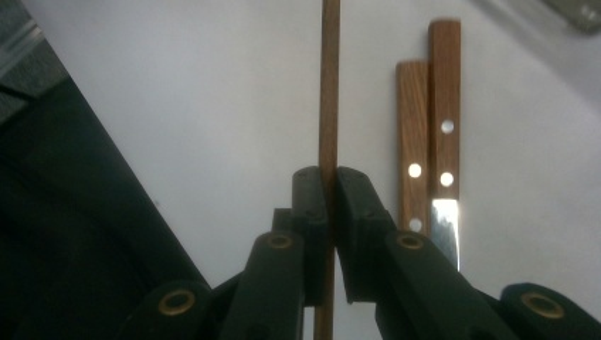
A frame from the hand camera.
i need the depth for the spot at column 586, row 112
Measure in millimetres. Format: JSON
Answer:
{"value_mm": 154}
Next, the distance between the spot at column 564, row 123 and the spot at column 586, row 112. Measure in millimetres. Format: JSON
Answer:
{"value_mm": 11}
Looking at this photo, what's the depth of the spot at column 74, row 125? Measure in millimetres. Format: JSON
Answer:
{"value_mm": 261}
dist the spot at column 38, row 44 to the spot at column 60, row 186? Measure in millimetres. Format: JSON
Answer:
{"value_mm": 1149}
What depth does the camera see the spot at column 38, row 44 at? Measure in millimetres. Format: JSON
Answer:
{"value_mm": 1035}
